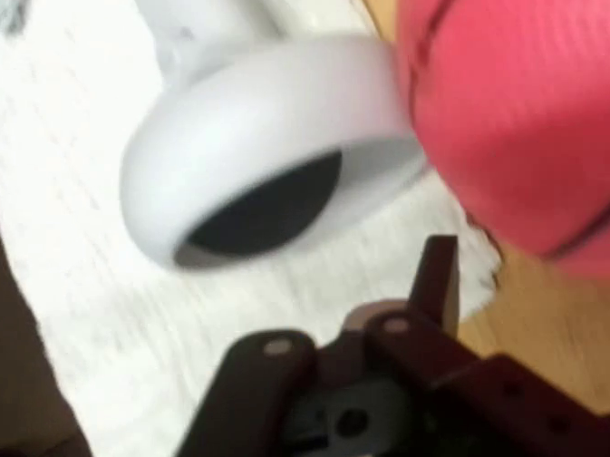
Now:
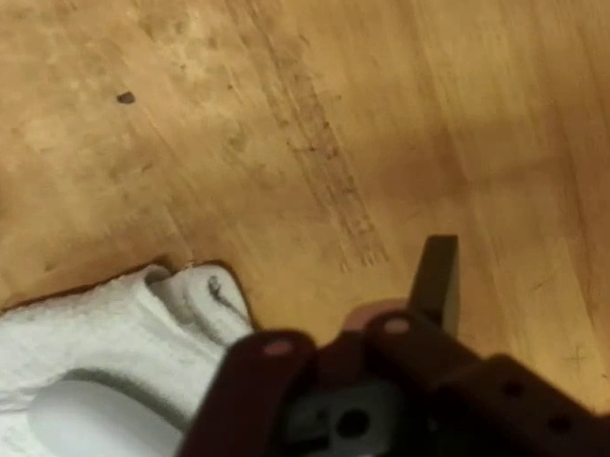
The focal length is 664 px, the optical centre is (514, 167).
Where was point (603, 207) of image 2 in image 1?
out of view
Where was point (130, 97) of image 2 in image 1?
out of view
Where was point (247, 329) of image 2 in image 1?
out of view
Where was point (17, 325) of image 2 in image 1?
out of view
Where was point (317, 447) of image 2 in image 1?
on the gripper
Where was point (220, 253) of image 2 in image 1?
out of view
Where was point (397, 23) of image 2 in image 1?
out of view
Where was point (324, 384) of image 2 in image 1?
on the gripper
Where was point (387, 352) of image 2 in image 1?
on the gripper
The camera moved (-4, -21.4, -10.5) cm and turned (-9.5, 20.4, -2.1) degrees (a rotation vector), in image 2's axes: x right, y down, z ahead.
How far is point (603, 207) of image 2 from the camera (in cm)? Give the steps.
In image 1: out of view, so can't triangulate
Depth by eye ≈ 30.6 cm
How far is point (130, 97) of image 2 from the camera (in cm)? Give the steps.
In image 1: out of view, so can't triangulate
Depth by eye ≈ 26.2 cm
